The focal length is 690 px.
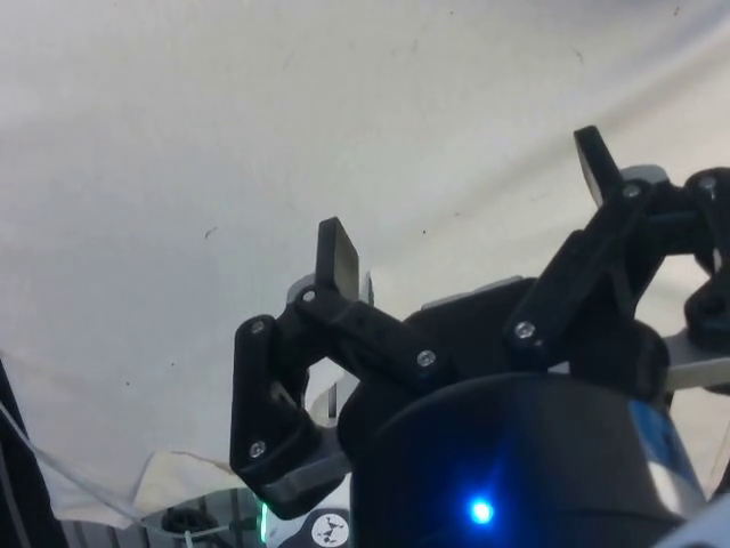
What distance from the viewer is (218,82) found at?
1.839 ft

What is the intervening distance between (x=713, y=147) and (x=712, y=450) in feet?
1.287

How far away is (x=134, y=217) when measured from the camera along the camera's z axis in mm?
632

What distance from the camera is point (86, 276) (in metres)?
0.668

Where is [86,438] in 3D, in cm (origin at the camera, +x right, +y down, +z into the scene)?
(-32.1, 17.4, 79.9)

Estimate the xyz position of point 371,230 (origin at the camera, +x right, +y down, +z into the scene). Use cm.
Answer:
(0.4, -5.2, 64.1)

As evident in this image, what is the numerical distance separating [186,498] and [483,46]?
62.5cm

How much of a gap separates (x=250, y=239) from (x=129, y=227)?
0.109 meters

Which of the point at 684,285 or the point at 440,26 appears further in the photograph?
the point at 684,285

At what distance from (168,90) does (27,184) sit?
0.521ft

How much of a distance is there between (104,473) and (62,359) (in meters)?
0.179

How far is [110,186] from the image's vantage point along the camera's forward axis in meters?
0.613

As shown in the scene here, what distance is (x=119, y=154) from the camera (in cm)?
59.6

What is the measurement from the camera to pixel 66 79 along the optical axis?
1.831ft

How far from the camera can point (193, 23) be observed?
53.5 cm

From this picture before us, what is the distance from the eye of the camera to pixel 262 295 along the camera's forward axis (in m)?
0.682

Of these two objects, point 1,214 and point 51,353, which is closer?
point 1,214

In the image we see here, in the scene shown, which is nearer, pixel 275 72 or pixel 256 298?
pixel 275 72

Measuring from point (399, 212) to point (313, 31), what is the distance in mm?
174

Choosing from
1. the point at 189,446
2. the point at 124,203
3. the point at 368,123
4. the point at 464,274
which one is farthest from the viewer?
the point at 189,446

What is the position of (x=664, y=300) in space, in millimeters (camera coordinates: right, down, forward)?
(293, 14, 690)

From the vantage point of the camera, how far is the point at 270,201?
62.3 cm

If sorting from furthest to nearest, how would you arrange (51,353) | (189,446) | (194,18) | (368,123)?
(189,446), (51,353), (368,123), (194,18)
